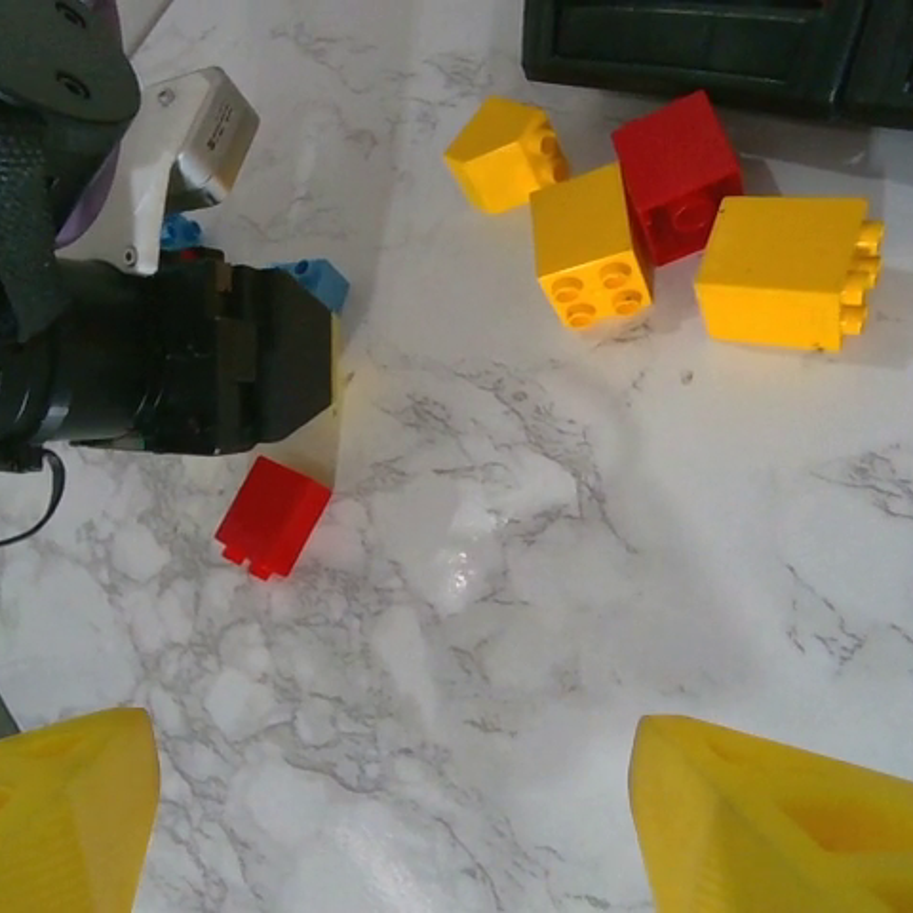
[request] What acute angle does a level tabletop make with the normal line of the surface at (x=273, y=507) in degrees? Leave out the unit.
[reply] 85
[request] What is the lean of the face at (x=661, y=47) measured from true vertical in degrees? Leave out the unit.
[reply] 42
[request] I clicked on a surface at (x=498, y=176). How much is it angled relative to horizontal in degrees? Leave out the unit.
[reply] 90
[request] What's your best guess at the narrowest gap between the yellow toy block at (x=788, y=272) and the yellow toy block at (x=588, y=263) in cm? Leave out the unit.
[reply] 2.2
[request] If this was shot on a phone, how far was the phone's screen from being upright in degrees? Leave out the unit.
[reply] 56
